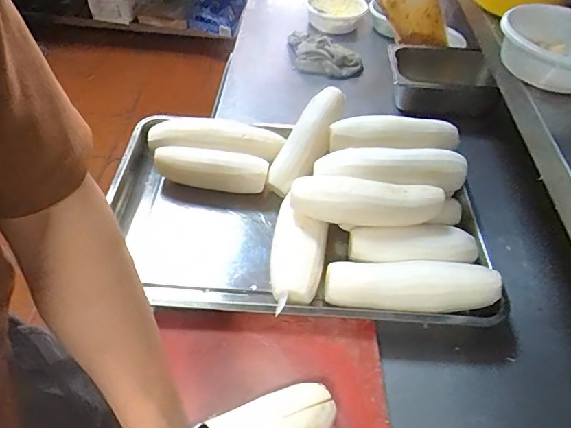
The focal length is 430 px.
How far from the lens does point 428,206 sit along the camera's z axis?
0.618 meters

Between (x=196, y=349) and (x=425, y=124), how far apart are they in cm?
48.2

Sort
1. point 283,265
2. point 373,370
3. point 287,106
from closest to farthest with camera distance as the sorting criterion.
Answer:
point 373,370 < point 283,265 < point 287,106

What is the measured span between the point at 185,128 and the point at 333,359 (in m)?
0.454

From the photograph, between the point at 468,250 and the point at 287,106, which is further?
the point at 287,106

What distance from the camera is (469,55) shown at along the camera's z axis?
0.920 meters

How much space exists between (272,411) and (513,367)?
0.325m

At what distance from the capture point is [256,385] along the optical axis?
20.22 inches

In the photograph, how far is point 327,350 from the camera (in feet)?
1.802

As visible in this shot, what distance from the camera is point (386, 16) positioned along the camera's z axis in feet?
3.525

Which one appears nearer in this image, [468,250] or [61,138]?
[61,138]

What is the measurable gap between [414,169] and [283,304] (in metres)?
0.278

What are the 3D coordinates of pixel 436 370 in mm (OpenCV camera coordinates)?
(196, 203, 561)

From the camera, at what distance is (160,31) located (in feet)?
8.706

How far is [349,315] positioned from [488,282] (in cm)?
19.0

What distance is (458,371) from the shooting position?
560mm

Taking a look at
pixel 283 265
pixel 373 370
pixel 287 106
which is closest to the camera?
pixel 373 370

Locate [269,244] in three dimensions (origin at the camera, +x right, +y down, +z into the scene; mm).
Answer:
(-26, 49, 697)

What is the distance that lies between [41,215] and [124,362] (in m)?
0.131

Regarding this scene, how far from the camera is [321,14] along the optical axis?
3.770 feet

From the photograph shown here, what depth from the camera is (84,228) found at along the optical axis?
0.315m

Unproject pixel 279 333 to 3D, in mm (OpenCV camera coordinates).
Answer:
(-8, 156, 562)

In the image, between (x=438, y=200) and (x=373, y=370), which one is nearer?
(x=373, y=370)
